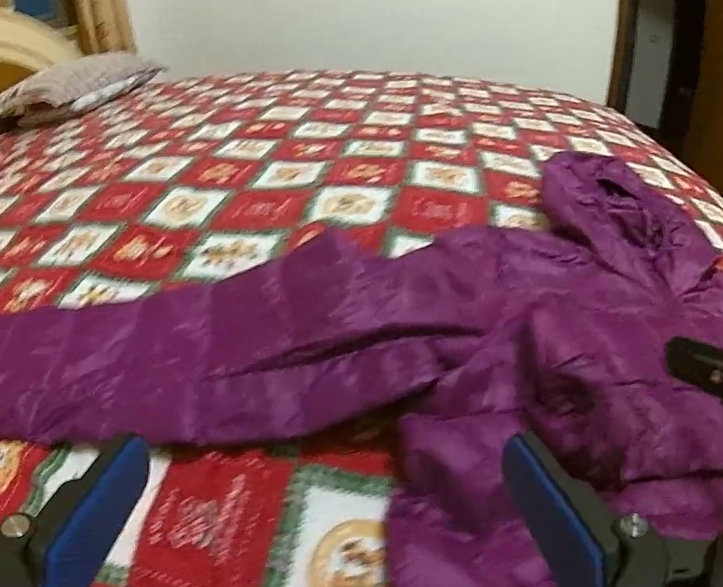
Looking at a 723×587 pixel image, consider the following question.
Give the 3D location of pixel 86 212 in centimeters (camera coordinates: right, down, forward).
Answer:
(-32.8, -10.2, 42.8)

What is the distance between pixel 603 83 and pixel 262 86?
1.773m

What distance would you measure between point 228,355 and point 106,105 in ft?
3.753

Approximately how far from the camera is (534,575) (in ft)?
0.468

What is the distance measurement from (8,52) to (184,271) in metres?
1.343

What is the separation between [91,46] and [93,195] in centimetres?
137.2

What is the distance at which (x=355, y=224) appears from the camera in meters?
0.388

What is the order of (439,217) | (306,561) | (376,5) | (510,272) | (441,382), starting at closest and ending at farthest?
(306,561) < (441,382) < (510,272) < (439,217) < (376,5)

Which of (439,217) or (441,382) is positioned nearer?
(441,382)

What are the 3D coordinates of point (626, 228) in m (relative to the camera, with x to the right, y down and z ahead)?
(0.285, -0.072, 0.387)

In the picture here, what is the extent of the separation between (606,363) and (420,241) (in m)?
0.189

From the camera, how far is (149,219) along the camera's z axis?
0.415m

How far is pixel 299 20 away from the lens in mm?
1685

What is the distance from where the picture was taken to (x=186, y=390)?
0.218m

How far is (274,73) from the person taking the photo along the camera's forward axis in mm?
1134

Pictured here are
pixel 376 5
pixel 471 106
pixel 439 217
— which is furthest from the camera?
pixel 376 5

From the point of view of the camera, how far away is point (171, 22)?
1.656 m

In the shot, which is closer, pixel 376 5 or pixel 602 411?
pixel 602 411

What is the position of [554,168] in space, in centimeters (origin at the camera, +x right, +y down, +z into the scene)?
(22.3, -14.3, 43.6)

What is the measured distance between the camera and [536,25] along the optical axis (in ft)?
5.273

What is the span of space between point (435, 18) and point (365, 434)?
6.572 feet

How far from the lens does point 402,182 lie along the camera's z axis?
0.462m

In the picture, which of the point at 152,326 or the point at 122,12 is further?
the point at 122,12
